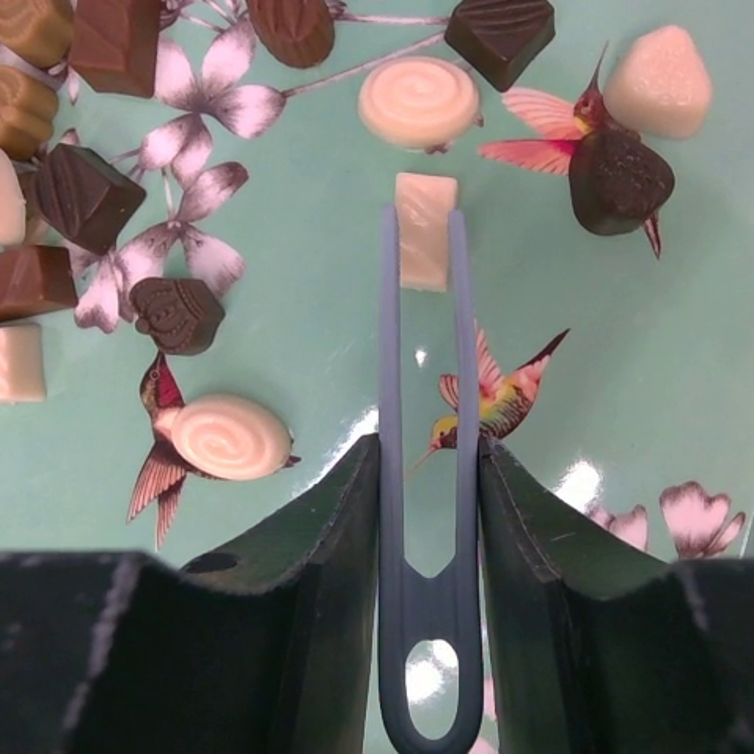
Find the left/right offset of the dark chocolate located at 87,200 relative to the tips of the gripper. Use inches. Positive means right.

-4.2

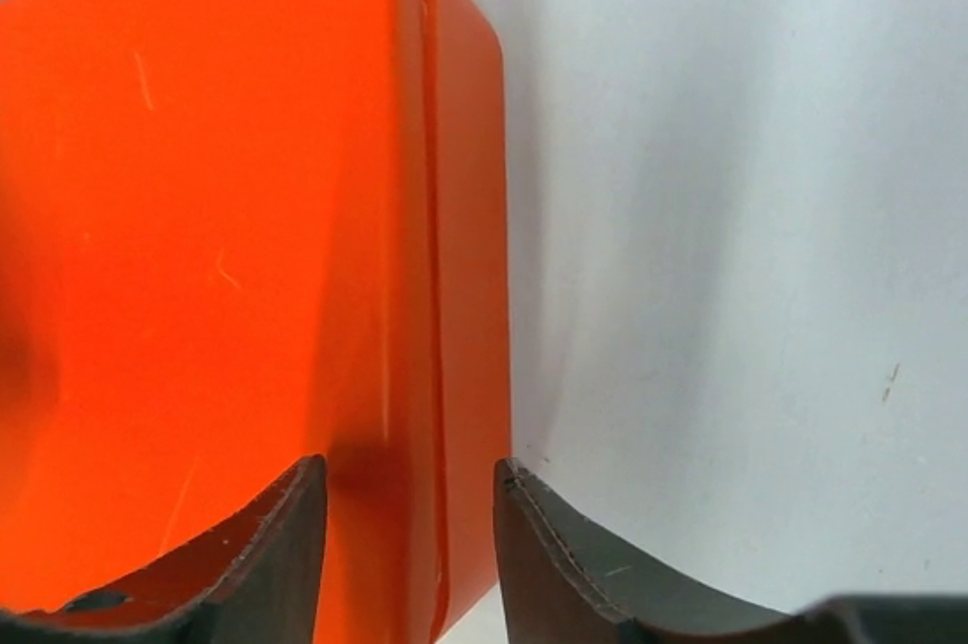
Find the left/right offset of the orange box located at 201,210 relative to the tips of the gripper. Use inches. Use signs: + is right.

-1.9

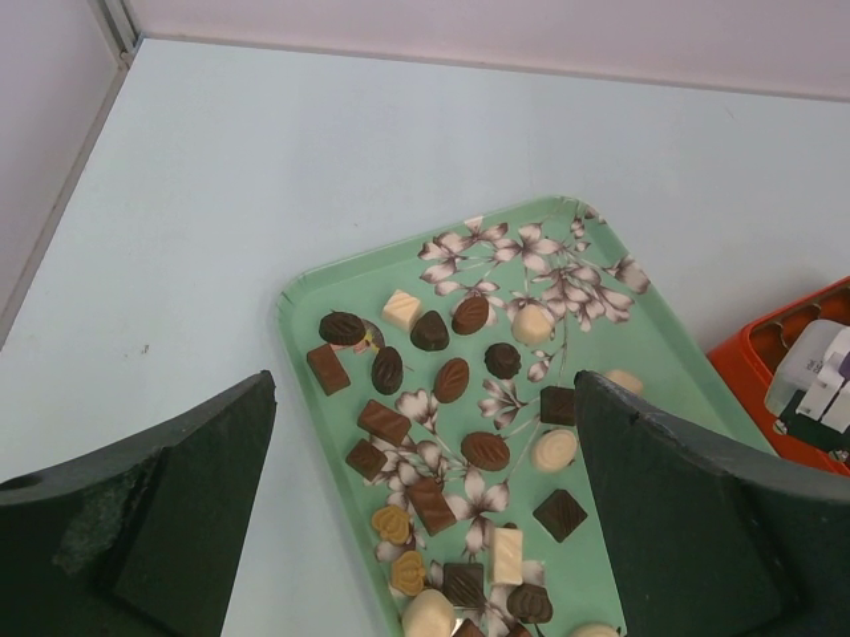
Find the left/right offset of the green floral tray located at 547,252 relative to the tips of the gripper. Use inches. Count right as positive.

+4.3

